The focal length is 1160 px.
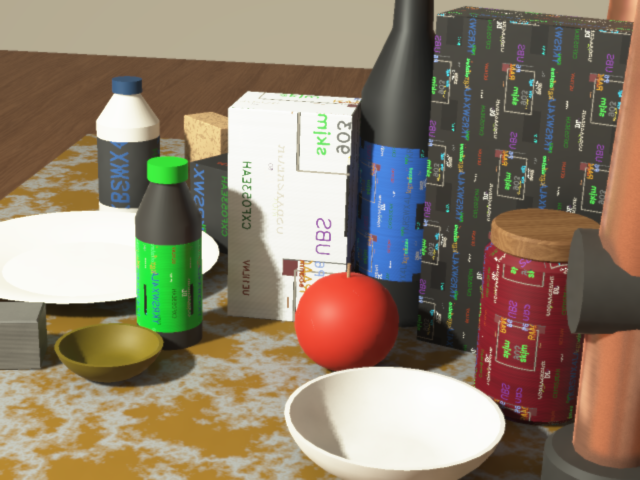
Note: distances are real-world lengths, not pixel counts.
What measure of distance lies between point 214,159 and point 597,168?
421 mm

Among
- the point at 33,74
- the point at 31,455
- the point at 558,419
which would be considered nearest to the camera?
the point at 31,455

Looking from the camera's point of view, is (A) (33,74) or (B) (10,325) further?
(A) (33,74)

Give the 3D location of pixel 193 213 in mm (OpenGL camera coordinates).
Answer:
(-95, 20, -868)

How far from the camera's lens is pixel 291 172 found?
90.6 cm

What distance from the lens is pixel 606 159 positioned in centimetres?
80.6

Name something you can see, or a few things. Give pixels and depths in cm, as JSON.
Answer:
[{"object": "bottle", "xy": [125, 146], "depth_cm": 115.3}]

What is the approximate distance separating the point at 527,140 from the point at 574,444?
0.239 meters

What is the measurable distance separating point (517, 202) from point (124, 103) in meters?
0.471

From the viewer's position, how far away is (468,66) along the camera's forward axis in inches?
32.90

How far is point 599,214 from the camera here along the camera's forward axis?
819mm

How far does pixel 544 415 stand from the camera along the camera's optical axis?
0.780 meters

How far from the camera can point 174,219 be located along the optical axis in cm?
85.7

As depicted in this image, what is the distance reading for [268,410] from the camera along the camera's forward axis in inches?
31.42

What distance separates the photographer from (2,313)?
84.6 centimetres

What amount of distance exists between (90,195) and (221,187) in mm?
244

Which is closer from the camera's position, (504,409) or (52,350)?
(504,409)

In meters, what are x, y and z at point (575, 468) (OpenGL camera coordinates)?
(0.147, -0.132, -0.667)
